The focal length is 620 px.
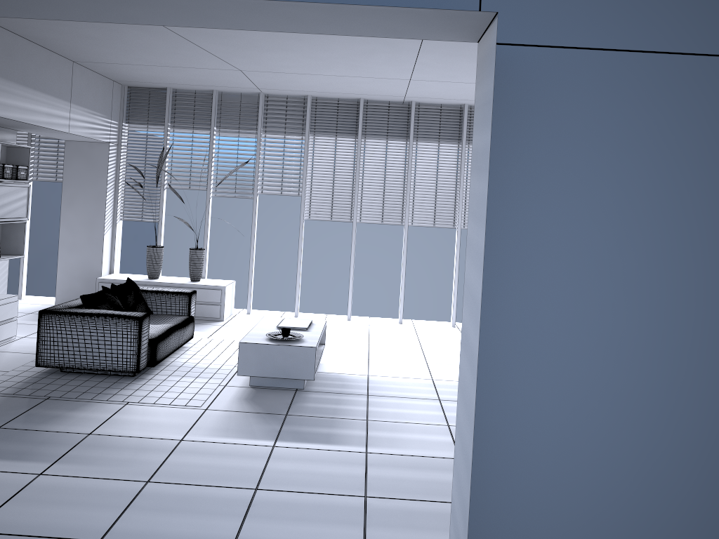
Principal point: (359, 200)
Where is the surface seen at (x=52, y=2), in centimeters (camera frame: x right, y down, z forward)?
(-104, -67, 209)

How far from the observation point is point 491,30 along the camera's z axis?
2.02 meters

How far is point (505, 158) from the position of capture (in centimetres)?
227

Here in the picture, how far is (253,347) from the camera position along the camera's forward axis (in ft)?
17.0

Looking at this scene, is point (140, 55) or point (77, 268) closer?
point (140, 55)

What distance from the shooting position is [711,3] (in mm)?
2258

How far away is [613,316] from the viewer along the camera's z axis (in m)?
2.26

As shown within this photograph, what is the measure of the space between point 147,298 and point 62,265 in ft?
7.86

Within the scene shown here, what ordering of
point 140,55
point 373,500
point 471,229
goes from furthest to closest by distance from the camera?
1. point 140,55
2. point 373,500
3. point 471,229

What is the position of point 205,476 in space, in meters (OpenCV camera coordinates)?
(-0.88, 1.57, 3.52)

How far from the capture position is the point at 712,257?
7.39 feet

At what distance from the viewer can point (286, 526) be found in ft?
9.99

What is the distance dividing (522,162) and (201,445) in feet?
9.50

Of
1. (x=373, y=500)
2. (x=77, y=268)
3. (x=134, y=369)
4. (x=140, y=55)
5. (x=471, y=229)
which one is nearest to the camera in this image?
(x=471, y=229)

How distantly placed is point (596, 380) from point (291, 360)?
3.31m

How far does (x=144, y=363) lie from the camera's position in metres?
5.30

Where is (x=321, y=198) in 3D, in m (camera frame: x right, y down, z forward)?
(-0.52, -0.03, 8.61)

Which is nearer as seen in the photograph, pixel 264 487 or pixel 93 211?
pixel 264 487

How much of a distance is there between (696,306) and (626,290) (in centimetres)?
26

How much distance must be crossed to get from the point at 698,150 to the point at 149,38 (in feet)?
16.5

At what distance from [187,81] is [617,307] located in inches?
270

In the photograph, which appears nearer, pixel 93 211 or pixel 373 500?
pixel 373 500

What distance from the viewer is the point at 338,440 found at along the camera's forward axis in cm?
418
